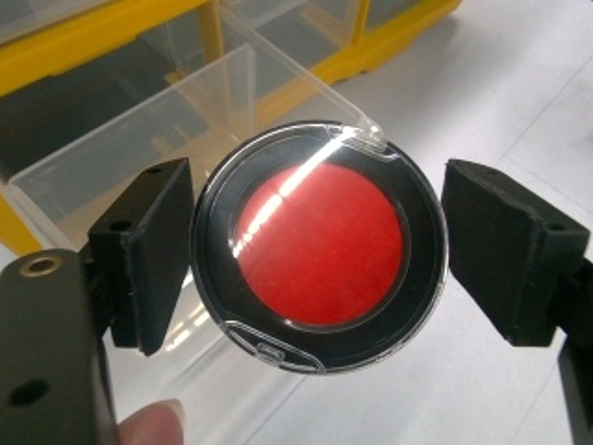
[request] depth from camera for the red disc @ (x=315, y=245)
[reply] 89 mm
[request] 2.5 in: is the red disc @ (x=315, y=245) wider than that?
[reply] no
